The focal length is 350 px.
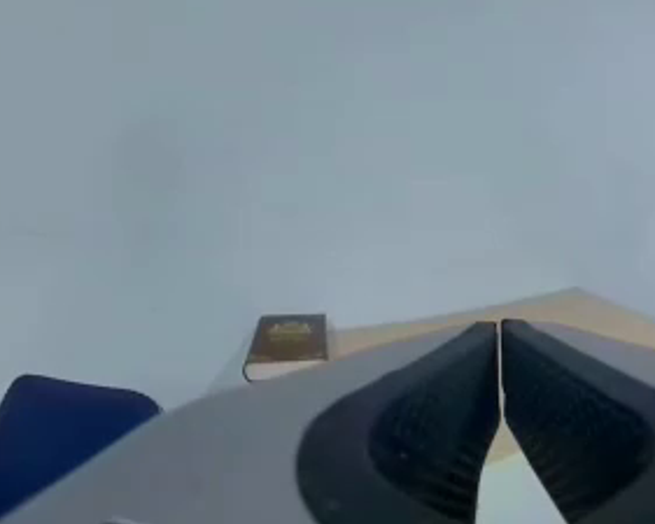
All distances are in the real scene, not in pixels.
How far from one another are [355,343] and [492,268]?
450 mm

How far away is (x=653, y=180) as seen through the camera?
0.992 m

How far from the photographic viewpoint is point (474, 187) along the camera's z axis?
916 millimetres

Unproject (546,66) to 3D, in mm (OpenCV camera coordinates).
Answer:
(655, -602, 830)

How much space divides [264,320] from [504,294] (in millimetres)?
675

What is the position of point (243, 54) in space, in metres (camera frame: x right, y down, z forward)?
(-0.231, -0.459, 0.782)

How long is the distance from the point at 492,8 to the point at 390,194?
653mm

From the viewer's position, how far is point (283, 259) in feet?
3.012

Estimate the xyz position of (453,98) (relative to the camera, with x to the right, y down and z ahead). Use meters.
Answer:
(0.318, -0.437, 0.844)

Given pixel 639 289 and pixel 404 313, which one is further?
pixel 639 289

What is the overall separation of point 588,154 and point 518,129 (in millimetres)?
325

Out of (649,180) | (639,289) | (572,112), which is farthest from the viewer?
(639,289)

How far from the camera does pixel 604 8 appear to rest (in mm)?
776

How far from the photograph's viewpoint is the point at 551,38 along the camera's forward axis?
0.805 m

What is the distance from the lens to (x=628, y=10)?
2.553ft

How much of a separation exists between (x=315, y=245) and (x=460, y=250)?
0.392 m

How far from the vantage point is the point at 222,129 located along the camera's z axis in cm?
82.6

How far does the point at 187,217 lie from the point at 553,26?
3.979 feet

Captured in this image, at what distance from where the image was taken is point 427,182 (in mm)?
900

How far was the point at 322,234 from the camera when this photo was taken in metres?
0.911

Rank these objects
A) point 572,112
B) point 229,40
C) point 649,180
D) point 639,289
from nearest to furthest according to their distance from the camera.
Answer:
point 229,40, point 572,112, point 649,180, point 639,289

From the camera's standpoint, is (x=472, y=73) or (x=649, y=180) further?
(x=649, y=180)

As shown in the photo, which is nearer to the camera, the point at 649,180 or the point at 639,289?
the point at 649,180
